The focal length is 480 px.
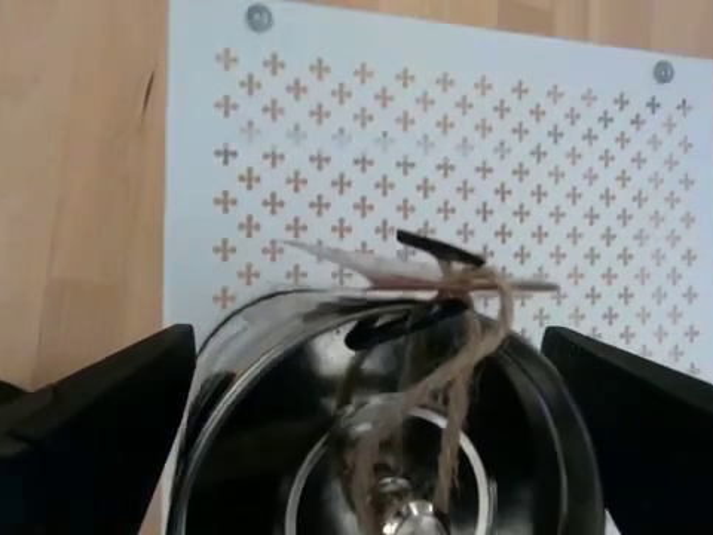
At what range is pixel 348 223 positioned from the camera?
171 mm

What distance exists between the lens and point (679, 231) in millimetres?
213

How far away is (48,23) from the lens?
0.278 metres

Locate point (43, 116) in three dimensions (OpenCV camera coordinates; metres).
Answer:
(-0.187, -0.090, 0.276)

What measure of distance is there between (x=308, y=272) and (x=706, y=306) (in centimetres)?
17.5

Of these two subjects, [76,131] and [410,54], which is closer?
[410,54]

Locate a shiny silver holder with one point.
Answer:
(376,418)

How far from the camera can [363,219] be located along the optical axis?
172mm

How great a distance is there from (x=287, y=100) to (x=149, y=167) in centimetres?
16.6

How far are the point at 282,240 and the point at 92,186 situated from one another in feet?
0.607

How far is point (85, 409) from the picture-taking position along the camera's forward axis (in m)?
0.065

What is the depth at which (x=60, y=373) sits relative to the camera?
0.274 meters

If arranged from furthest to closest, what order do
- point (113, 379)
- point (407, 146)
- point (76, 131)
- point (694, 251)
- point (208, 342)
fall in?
1. point (76, 131)
2. point (694, 251)
3. point (407, 146)
4. point (208, 342)
5. point (113, 379)

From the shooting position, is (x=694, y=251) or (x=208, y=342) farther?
(x=694, y=251)

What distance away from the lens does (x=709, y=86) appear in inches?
8.74

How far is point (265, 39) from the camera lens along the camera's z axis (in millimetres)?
162

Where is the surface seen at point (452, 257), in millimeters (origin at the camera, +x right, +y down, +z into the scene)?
(35, -4, 182)

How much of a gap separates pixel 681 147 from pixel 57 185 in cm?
32.5
